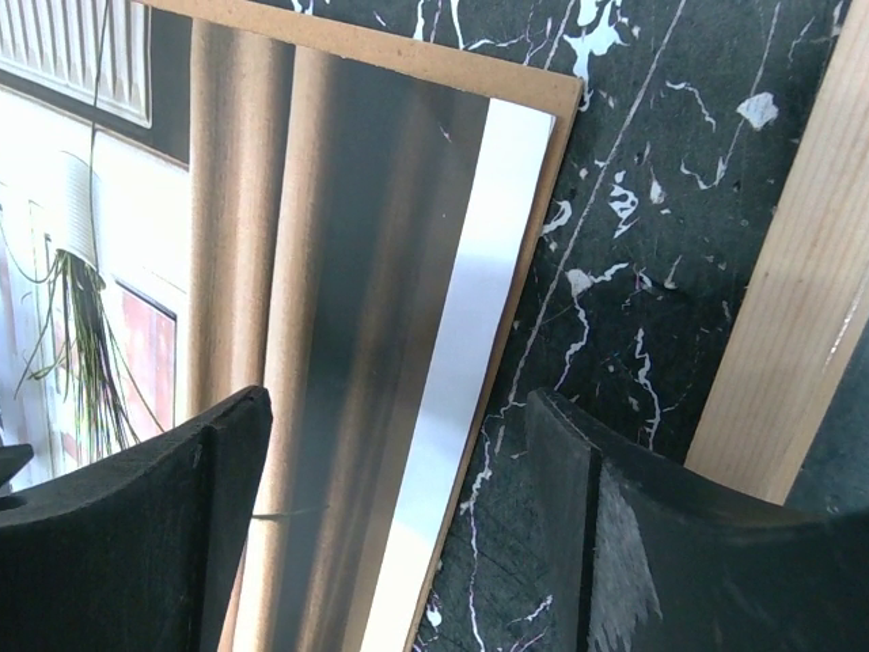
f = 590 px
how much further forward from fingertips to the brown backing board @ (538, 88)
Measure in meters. 0.04 m.
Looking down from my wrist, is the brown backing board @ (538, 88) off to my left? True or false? False.
